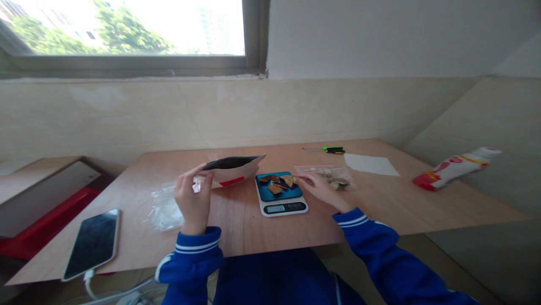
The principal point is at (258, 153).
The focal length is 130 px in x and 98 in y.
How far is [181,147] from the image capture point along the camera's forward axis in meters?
0.667

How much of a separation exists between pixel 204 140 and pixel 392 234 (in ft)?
2.286

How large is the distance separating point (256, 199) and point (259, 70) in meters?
0.565

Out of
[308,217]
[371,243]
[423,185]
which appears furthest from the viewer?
[423,185]

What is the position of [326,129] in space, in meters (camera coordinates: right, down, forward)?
(0.325, -0.153, 0.641)

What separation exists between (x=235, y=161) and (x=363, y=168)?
499 mm

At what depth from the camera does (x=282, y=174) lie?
18.38 inches

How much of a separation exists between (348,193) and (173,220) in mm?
509

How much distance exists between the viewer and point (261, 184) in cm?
44.6

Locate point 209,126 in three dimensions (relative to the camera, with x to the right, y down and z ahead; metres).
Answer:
(-0.215, -0.155, 0.591)

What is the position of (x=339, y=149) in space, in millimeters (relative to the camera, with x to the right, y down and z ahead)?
(380, -26, 636)

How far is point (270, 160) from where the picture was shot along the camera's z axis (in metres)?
0.589

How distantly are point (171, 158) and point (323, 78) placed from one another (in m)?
0.769

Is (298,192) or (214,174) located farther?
(298,192)

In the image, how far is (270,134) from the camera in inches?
25.52

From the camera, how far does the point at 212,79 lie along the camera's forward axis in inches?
18.31

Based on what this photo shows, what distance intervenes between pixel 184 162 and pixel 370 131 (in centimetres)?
89.9

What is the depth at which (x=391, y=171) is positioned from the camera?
0.522 metres

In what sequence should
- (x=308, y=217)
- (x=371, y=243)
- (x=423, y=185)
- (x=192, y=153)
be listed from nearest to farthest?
(x=371, y=243) < (x=308, y=217) < (x=423, y=185) < (x=192, y=153)

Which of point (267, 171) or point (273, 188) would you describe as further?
point (267, 171)

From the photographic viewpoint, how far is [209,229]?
0.260m

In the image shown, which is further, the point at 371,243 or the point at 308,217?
the point at 308,217

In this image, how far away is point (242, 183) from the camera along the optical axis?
0.481m
